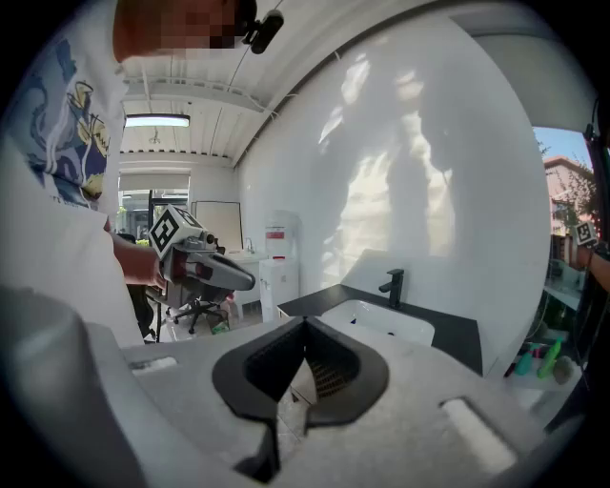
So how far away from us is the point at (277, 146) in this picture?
157.2 cm.
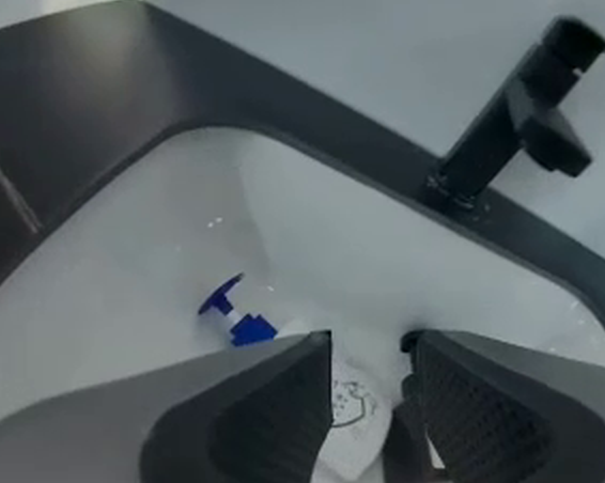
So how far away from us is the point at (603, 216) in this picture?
29.4 cm.
